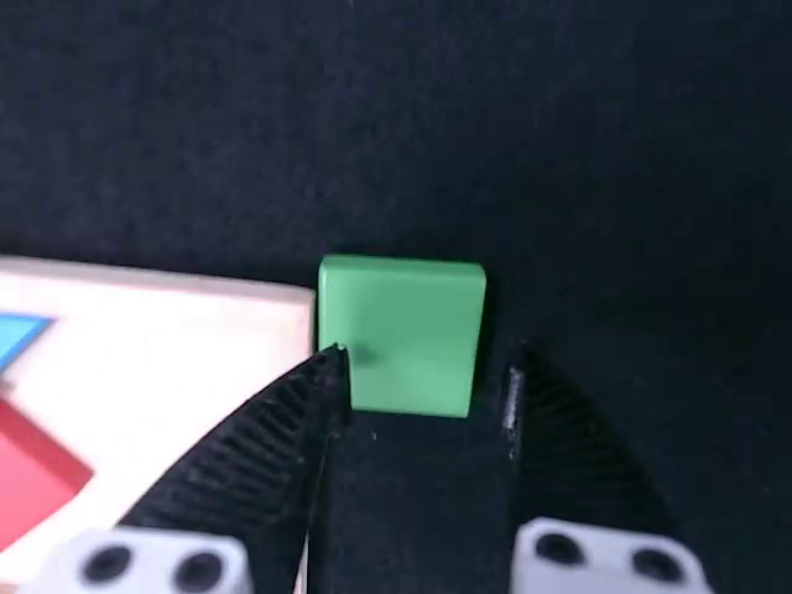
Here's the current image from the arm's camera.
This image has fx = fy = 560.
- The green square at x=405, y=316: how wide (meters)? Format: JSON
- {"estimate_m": 0.036}
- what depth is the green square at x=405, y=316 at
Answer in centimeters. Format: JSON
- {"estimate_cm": 12.5}
